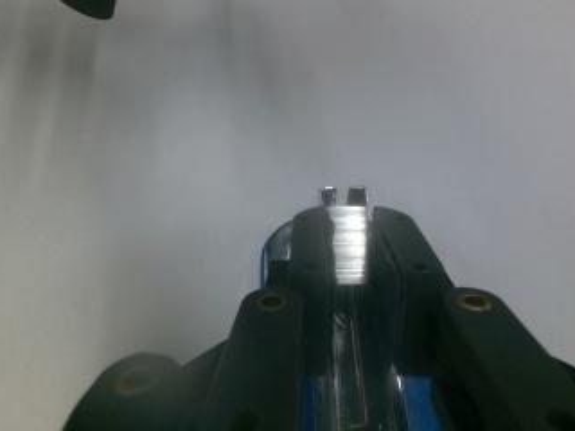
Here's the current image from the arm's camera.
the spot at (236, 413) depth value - 4.8 centimeters
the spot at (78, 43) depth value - 23.0 centimeters
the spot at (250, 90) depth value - 20.3 centimeters
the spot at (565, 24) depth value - 21.6 centimeters
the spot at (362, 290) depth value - 8.8 centimeters
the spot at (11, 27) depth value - 24.1 centimeters
